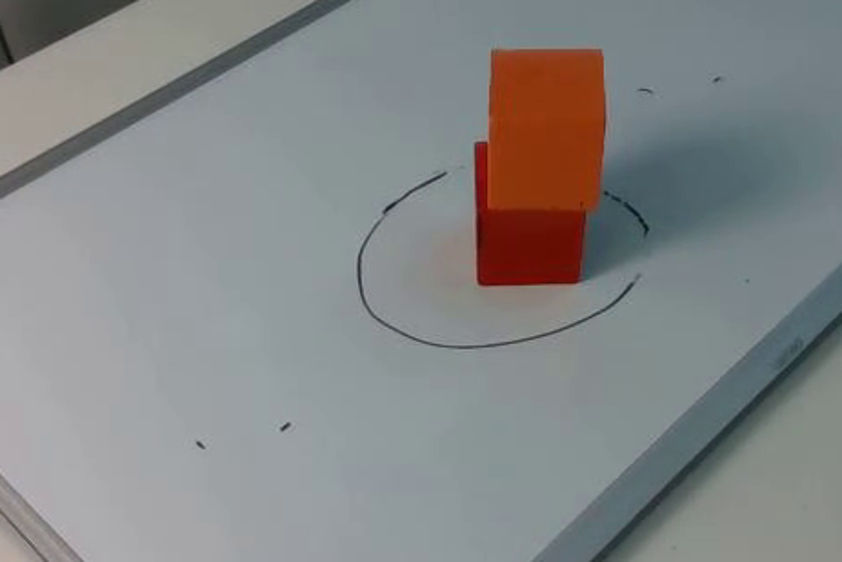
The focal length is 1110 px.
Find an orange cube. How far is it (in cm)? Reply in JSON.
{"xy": [548, 97], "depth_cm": 46.6}
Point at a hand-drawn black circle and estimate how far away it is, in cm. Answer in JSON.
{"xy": [624, 291], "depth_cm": 52.8}
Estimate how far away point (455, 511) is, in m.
0.45
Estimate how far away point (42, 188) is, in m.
0.61
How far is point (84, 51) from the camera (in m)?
0.71
